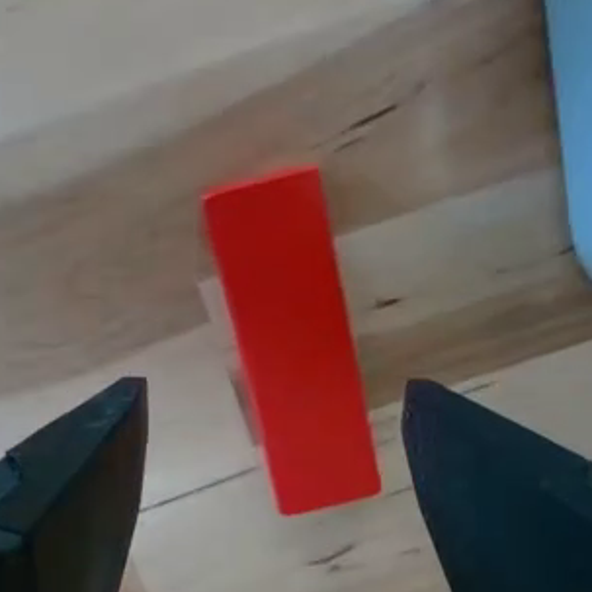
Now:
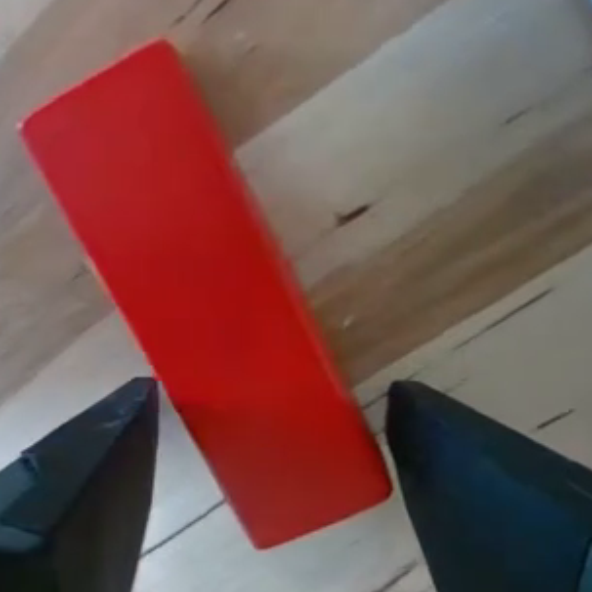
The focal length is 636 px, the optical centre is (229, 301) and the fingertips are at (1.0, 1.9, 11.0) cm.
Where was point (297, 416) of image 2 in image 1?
[329, 428]
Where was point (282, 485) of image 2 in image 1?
[308, 470]
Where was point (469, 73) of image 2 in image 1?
[486, 235]
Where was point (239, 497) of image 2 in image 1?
[277, 473]
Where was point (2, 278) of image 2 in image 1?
[133, 279]
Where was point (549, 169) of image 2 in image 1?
[514, 308]
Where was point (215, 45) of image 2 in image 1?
[337, 168]
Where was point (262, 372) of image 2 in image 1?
[316, 394]
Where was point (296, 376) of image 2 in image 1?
[337, 402]
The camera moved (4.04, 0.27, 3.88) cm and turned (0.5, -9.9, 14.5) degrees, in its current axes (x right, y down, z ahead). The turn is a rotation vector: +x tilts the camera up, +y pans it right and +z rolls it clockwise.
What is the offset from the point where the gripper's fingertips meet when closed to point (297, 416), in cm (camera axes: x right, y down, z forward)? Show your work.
Same point in image 1: (329, 428)
Lens distortion: small
With the camera's turn undone = (329, 428) rotated by (-0.5, 9.9, -14.5) degrees = (477, 395)
Disparity in x = 477 - 297 = 180 px
Pixels from centre = 477 - 229 = 248 px
Depth = (focal length * move right - pixels from centre * move ahead) / disparity = (636 * 4.04 - 248 * 3.88) / 180 = (2569.44 - 962.24) / 180 = 1607.2 / 180 = 8.9 cm
Right of the camera = (x - centre x) * depth / focal length = (297 - 229) * 8.9 / 636 = 1.0 cm
Down from the camera = (y - centre y) * depth / focal length = (416 - 301) * 8.9 / 636 = 1.6 cm
Offset = (right, down, depth) - fingertips = (1.0, 1.6, 8.9) - (1.0, 1.9, 11.0) = (0.0, -0.3, -2.1) cm
Between the fingers? yes
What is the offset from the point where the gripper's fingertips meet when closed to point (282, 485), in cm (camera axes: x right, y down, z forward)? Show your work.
Same point in image 1: (308, 470)
Lens distortion: small
With the camera's turn undone = (308, 470) rotated by (-0.5, 9.9, -14.5) degrees = (466, 443)
Disparity in x = 466 - 282 = 184 px
Pixels from centre = 466 - 229 = 237 px
Depth = (focal length * move right - pixels from centre * move ahead) / disparity = (636 * 4.04 - 237 * 3.88) / 184 = (2569.44 - 919.56) / 184 = 1649.88 / 184 = 9.0 cm
Right of the camera = (x - centre x) * depth / focal length = (282 - 229) * 9.0 / 636 = 0.8 cm
Down from the camera = (y - centre y) * depth / focal length = (485 - 301) * 9.0 / 636 = 2.6 cm
Offset = (right, down, depth) - fingertips = (0.8, 2.6, 9.0) - (1.0, 1.9, 11.0) = (-0.2, 0.7, -2.0) cm
Between the fingers? yes
